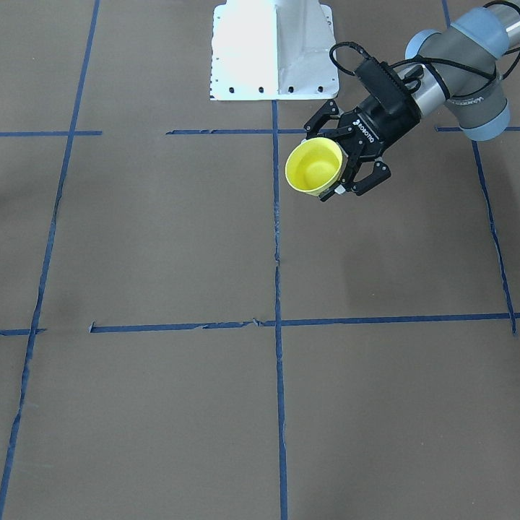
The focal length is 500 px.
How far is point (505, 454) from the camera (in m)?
0.759
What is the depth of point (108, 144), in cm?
96.6
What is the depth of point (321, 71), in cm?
104.9
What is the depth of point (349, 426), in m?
0.773
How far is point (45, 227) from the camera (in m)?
0.887
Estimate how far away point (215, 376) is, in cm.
79.5
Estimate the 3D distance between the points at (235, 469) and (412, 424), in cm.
27.9
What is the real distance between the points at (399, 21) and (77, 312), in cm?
91.5
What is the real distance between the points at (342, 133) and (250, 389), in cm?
41.6
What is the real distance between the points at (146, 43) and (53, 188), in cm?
38.9
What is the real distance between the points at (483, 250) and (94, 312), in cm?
68.7
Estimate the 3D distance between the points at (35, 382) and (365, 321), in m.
0.534
